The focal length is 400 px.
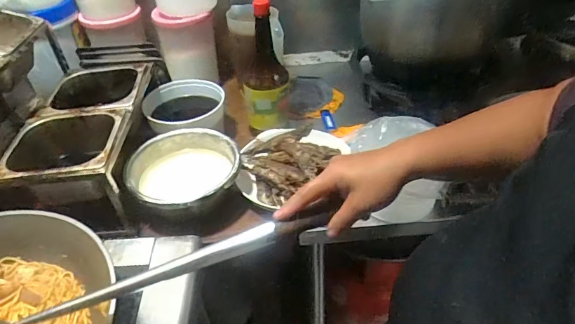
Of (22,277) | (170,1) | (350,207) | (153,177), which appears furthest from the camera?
(170,1)

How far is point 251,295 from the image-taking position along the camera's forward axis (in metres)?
1.211

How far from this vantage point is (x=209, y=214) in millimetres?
679

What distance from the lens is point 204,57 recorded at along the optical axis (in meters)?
1.011

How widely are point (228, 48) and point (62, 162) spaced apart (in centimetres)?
47.2

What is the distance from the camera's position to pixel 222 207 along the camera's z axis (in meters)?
0.682

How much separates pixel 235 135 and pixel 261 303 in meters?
0.547

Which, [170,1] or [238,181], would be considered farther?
[170,1]

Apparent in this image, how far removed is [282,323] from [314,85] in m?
0.722

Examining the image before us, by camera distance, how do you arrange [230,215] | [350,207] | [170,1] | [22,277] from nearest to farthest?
1. [350,207]
2. [22,277]
3. [230,215]
4. [170,1]

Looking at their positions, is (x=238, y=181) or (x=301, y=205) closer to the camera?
(x=301, y=205)

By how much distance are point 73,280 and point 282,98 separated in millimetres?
511

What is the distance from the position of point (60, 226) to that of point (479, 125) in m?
0.540

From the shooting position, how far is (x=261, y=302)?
1.222m

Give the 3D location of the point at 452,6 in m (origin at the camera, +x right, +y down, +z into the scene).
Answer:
(0.327, -0.307, 0.799)

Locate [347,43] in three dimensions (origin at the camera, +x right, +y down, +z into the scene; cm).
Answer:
(30.1, -59.4, 203.1)

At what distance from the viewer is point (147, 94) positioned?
899 millimetres

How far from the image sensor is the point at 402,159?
410 millimetres

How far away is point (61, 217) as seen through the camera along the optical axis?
0.544 metres

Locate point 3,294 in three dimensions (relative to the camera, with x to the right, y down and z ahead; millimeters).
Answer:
(-364, 170, 517)

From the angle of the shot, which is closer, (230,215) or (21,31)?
(230,215)

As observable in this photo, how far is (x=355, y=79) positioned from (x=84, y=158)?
723mm

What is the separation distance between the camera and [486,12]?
849 mm
